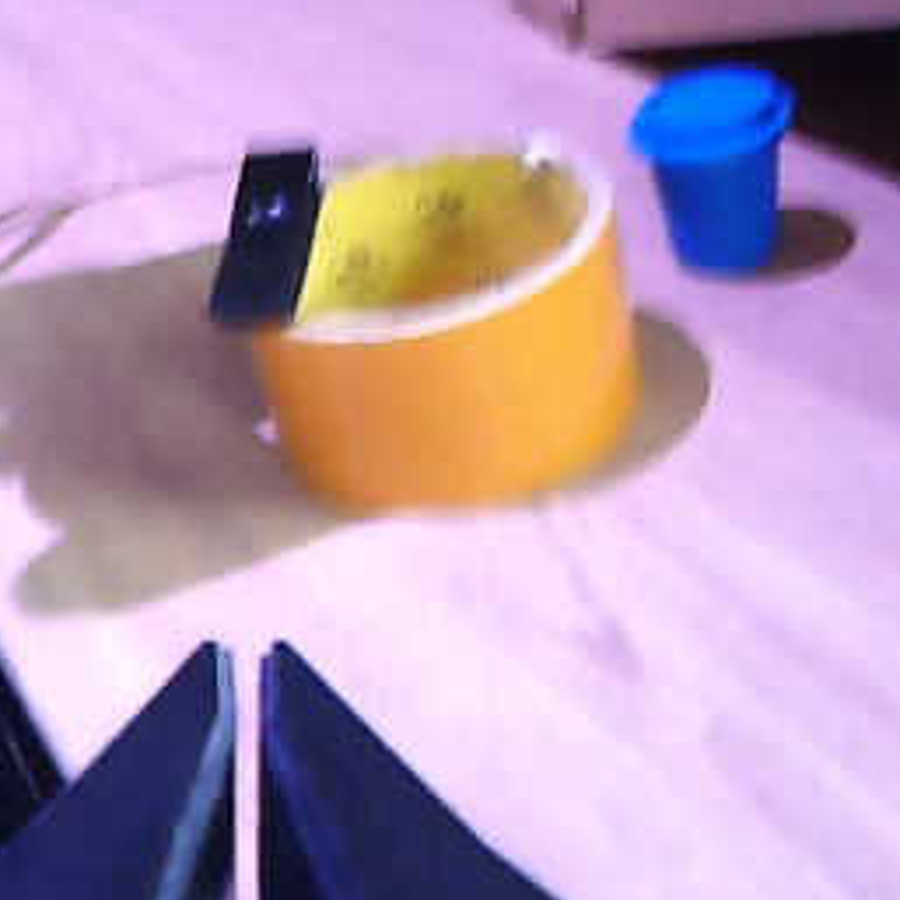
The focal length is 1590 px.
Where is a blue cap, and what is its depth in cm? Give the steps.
Position in the image: (712, 110)
Endpoints: (633, 129), (791, 97)
Apparent size = √((791 − 633)² + (129 − 97)²) = 161 px
Actual size ≈ 3.6 cm
Distance from the camera = focal length × actual size / apparent size = 1590 × 3.6 / 161 = 35.6 cm
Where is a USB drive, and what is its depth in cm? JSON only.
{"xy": [271, 236], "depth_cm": 34.9}
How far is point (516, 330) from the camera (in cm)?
32.2
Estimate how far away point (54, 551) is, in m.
0.376
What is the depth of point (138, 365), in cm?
43.7
